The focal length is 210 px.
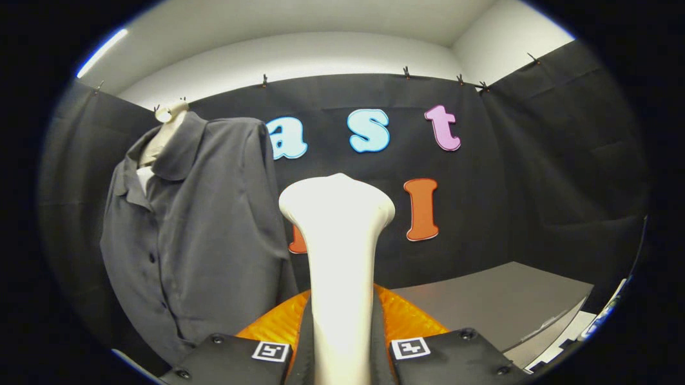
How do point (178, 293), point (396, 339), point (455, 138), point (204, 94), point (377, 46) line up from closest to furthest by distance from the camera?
1. point (396, 339)
2. point (178, 293)
3. point (455, 138)
4. point (204, 94)
5. point (377, 46)

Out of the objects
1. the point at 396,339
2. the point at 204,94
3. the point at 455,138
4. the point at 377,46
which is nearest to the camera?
the point at 396,339

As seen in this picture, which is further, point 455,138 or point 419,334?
point 455,138

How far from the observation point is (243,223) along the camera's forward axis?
24.3cm

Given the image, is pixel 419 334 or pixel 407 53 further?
pixel 407 53

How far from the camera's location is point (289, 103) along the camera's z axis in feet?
3.329

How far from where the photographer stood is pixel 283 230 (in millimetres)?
260

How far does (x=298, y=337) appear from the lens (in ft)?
0.236

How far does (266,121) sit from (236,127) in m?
0.814

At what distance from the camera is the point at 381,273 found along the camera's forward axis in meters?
0.913

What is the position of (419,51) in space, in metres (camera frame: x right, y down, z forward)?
(0.700, -1.524, 1.433)

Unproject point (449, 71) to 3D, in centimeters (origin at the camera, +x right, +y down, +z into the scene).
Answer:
(94.9, -127.2, 141.2)

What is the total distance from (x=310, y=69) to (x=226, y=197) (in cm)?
144.8

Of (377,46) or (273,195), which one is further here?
(377,46)

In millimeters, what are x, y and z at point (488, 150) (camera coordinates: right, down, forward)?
(838, -289, 991)

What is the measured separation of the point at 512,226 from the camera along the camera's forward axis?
3.003ft

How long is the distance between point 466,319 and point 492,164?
1.071 m

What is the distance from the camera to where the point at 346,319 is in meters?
0.090

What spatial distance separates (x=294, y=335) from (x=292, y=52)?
192.9cm

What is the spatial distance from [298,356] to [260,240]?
19.9 centimetres

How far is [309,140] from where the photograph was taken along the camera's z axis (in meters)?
0.977

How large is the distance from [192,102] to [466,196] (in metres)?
1.820

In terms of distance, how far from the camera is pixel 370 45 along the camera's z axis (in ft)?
4.612
